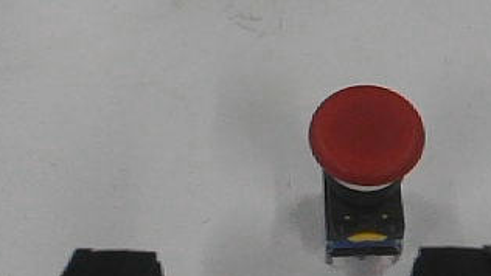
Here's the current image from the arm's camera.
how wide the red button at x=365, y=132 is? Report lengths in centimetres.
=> I'd put it at 3.7 centimetres.
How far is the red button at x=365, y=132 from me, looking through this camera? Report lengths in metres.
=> About 0.253 metres from the camera.
